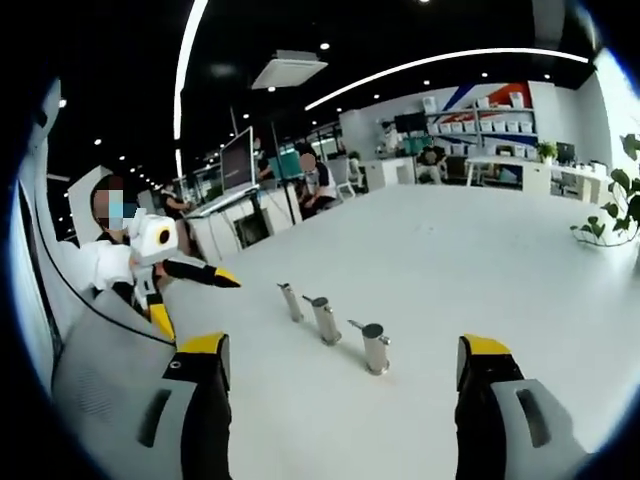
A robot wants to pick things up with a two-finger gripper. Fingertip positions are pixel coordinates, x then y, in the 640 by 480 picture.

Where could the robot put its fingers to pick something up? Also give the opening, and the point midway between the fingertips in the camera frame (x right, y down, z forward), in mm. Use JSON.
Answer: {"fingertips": [[349, 353], [405, 345]], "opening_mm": 56, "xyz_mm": [44, 103, 188]}

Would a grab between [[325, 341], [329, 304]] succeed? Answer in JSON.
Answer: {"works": true}

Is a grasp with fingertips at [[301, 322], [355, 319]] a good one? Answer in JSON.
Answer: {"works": true}

